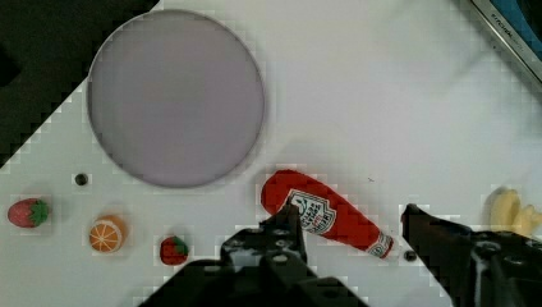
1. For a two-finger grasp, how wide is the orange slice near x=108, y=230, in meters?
Approx. 0.046 m
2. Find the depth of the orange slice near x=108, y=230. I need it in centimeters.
Approx. 53.5 cm
